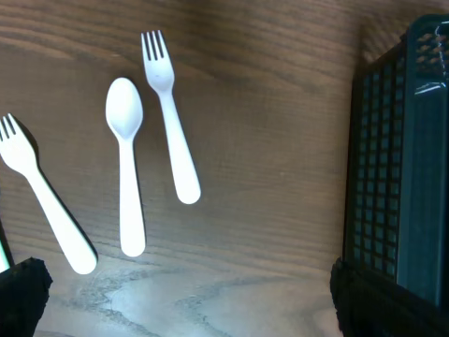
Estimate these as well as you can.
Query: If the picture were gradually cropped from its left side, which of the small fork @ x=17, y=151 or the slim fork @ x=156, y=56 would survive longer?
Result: the slim fork
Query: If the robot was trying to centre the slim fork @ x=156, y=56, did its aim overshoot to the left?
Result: no
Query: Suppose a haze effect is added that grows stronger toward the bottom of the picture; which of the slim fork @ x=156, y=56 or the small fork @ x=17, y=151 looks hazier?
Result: the small fork
